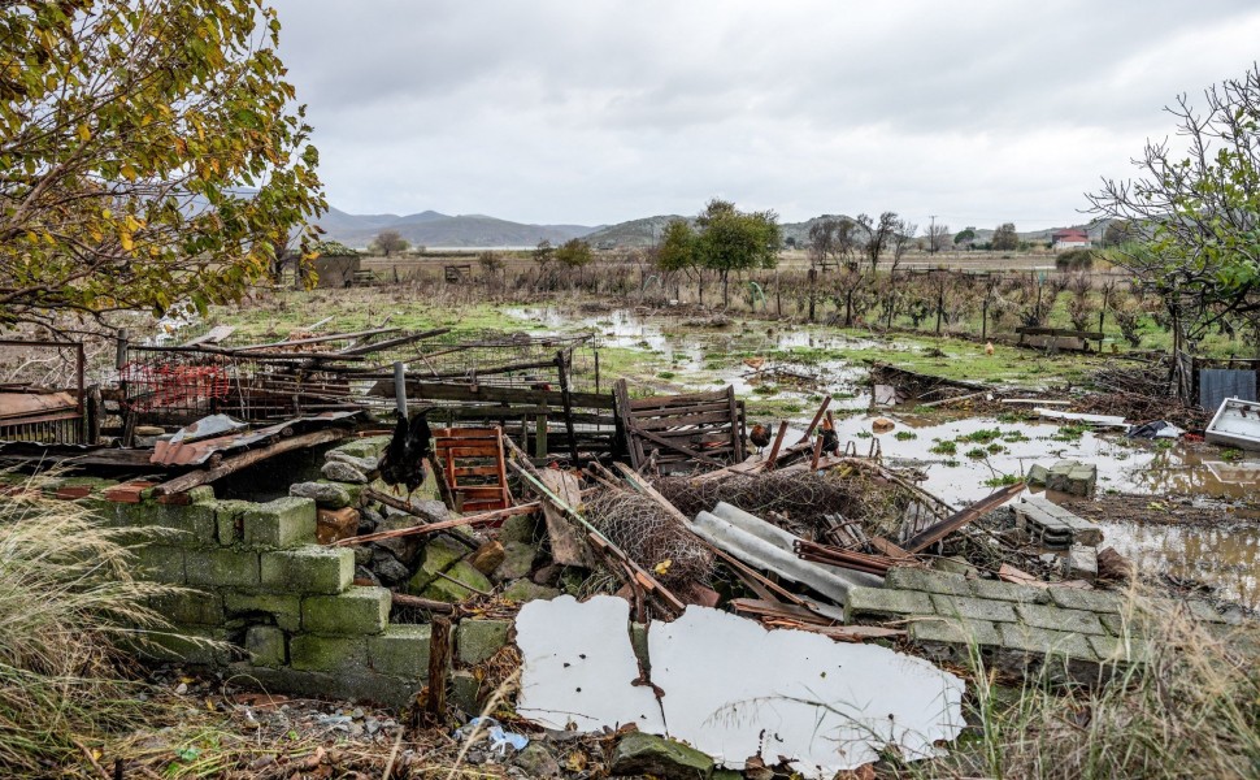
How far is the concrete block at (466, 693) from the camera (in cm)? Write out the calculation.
Opposite edges: (464, 670), (464, 713)
Actual span ≈ 25.4 cm
Apparent span = 713 - 670 = 43 px
Focal length ≈ 800 px
Depth = focal length · actual span / apparent span = 800 · 25.4 / 43 = 472.6 cm
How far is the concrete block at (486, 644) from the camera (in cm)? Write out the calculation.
Opposite edges: (454, 639), (508, 639)
Actual span ≈ 33.0 cm
Apparent span = 508 - 454 = 54 px
Depth = focal length · actual span / apparent span = 800 · 33.0 / 54 = 488.9 cm
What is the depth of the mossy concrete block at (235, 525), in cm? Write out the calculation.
Opposite edges: (234, 500), (233, 545)
Actual span ≈ 27.9 cm
Apparent span = √((234 - 233)² + (545 - 500)²) = 45 px
Depth = focal length · actual span / apparent span = 800 · 27.9 / 45 = 496.0 cm
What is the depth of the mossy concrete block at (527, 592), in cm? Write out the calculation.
Opposite edges: (502, 596), (555, 588)
Actual span ≈ 36.9 cm
Apparent span = √((555 - 502)² + (596 - 588)²) = 54 px
Depth = focal length · actual span / apparent span = 800 · 36.9 / 54 = 546.7 cm
